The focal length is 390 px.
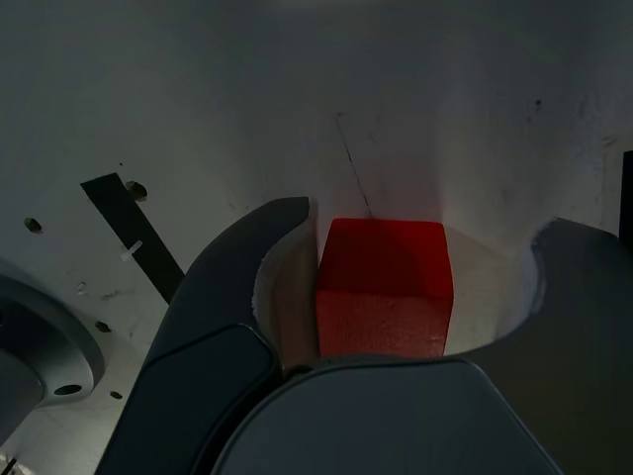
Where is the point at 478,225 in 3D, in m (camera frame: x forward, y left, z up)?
(0.138, -0.059, 0.005)

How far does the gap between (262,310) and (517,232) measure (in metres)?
0.102

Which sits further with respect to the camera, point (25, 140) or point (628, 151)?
point (25, 140)

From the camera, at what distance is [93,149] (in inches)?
5.89

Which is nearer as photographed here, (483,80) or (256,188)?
(483,80)

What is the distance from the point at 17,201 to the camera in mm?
173

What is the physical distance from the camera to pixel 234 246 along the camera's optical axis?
9.4 cm

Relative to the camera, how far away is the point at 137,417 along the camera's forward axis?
6.3 centimetres

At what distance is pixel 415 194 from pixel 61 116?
13.5 cm

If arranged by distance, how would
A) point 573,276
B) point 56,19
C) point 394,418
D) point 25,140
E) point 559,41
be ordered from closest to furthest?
1. point 394,418
2. point 573,276
3. point 559,41
4. point 56,19
5. point 25,140

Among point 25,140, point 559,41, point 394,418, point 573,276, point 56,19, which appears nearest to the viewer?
point 394,418

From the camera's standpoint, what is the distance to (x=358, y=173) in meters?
0.135

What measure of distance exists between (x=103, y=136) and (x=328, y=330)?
0.365ft

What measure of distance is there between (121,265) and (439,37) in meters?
0.165

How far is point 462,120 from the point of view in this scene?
0.119m

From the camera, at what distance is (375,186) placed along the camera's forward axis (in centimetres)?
13.7

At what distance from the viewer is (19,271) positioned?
0.201 meters

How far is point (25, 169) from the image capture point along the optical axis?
16.2 cm

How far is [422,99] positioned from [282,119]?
0.149ft

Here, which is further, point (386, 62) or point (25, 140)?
point (25, 140)

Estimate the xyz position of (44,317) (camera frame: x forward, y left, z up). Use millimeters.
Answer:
(207, 146, -43)

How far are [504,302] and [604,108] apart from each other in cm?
7.8

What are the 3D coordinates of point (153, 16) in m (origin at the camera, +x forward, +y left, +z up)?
(0.118, 0.049, 0.068)
